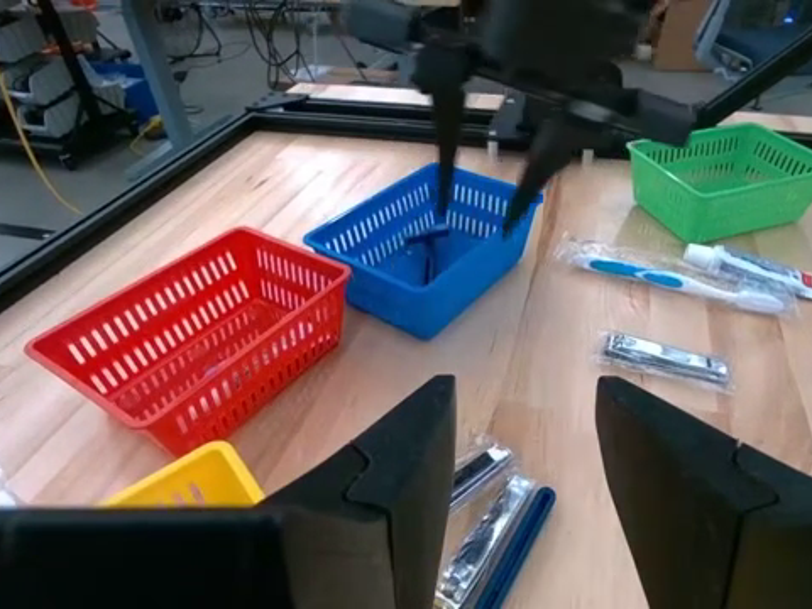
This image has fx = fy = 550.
<question>Is the toothbrush at (755, 301) less or more of a hazard to an arm working on the right side of the view than to one on the left?</question>
<answer>more</answer>
<question>If you covered the right half of this photo with your hand, would most of the yellow basket at (207, 479) still be visible?</question>
<answer>yes</answer>
